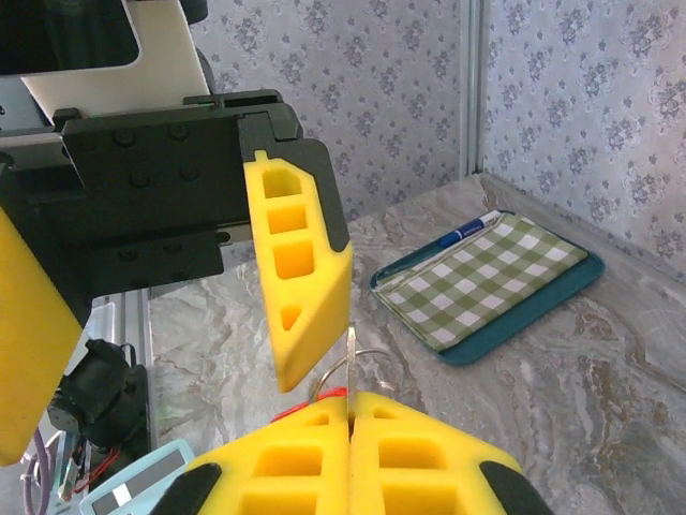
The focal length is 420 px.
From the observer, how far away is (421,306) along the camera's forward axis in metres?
0.619

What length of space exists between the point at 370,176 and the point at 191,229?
742 mm

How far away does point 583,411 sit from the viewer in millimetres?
466

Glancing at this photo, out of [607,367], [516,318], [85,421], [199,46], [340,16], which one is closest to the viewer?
[85,421]

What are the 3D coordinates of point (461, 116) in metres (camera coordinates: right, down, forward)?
(0.248, -0.299, 0.883)

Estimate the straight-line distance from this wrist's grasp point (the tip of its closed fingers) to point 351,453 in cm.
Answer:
2.8

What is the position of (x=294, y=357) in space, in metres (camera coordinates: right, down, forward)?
(-0.012, 0.024, 0.102)

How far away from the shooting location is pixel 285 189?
0.415ft

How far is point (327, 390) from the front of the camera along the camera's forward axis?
0.545 meters

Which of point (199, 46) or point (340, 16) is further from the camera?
point (340, 16)

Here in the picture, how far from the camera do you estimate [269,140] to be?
0.128 metres

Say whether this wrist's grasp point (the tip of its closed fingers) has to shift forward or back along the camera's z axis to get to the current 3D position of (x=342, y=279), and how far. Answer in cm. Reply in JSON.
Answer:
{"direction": "forward", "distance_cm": 2.0}

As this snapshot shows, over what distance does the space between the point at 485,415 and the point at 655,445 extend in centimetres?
16.7

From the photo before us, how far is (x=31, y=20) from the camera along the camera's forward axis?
101 millimetres

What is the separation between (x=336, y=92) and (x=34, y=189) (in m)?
0.676

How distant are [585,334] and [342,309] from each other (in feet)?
1.761

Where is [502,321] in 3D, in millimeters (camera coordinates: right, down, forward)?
(216, 87, 573)

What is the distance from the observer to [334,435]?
72 mm

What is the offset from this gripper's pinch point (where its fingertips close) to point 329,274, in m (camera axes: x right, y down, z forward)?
(-0.005, -0.031, 0.017)

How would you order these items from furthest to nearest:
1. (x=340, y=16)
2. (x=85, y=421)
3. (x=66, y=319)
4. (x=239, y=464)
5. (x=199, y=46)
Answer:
(x=340, y=16) → (x=199, y=46) → (x=85, y=421) → (x=66, y=319) → (x=239, y=464)

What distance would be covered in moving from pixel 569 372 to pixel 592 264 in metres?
0.199

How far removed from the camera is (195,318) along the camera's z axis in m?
0.693

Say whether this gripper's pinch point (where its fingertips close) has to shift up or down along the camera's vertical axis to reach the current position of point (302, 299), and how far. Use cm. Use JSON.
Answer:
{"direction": "up", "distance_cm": 2.5}

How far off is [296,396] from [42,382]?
459 millimetres

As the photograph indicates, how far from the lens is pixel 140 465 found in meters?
0.456

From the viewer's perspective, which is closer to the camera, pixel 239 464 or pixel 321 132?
pixel 239 464
